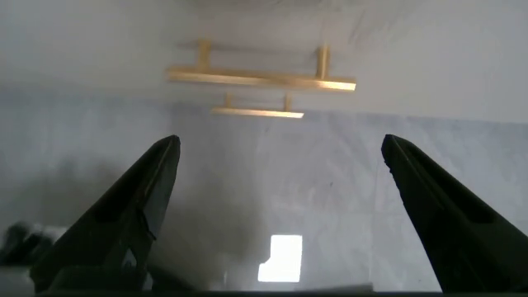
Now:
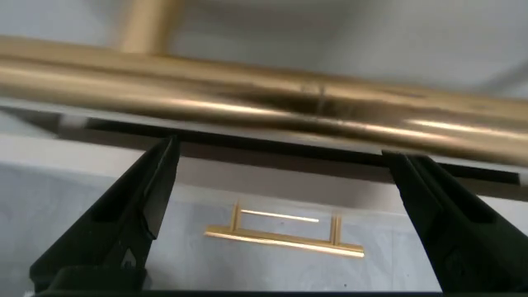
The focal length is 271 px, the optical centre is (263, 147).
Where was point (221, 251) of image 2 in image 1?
[204, 162]
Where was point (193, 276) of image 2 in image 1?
[179, 188]
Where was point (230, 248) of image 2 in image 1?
[214, 159]
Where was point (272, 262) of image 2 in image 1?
[258, 169]
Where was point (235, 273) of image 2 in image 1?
[221, 182]
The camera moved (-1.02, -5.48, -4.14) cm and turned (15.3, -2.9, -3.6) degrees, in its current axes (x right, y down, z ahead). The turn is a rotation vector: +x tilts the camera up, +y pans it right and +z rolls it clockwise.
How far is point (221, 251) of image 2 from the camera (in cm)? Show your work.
Same point in image 1: (204, 162)
Lens distortion: small
Corrected for the turn = (204, 162) rotated by (-15.3, 2.9, 3.6) degrees = (212, 233)
Parallax in y = 233 − 251 = -18 px
Pixels from centre = 233 − 147 = 86 px
Depth = (focal length × move down − pixels from centre × move ahead) ÷ parallax = (271 × (-5.48) − 86 × (-4.14)) ÷ (-18) = (-1485.08 − (-356.04)) ÷ (-18) = -1129.04 ÷ (-18) = 62.7 cm
